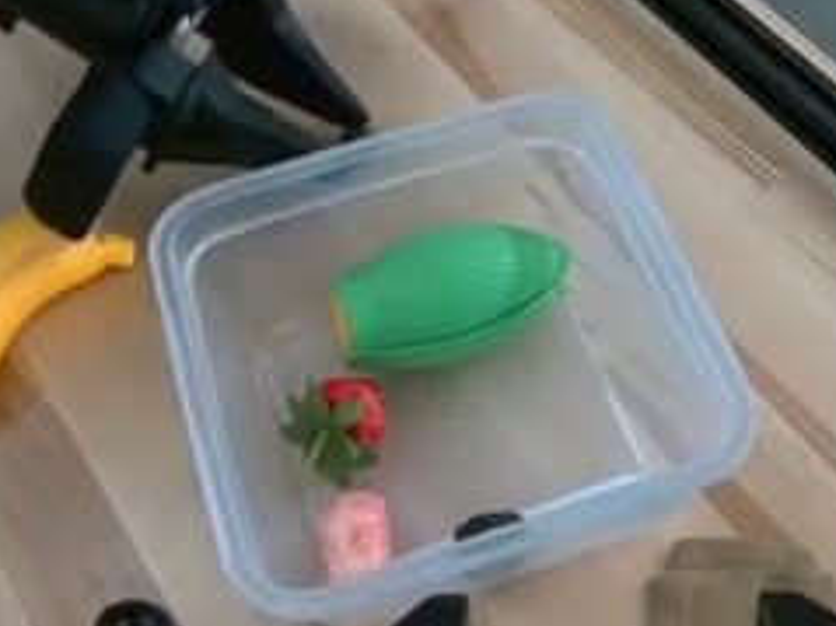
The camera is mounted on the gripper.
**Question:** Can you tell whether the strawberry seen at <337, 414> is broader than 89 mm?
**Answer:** no

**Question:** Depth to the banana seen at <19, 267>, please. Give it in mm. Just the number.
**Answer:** 442

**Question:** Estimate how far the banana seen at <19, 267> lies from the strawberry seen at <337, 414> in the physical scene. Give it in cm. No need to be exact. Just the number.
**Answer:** 15

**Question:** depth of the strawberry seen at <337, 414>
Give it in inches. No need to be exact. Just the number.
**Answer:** 16

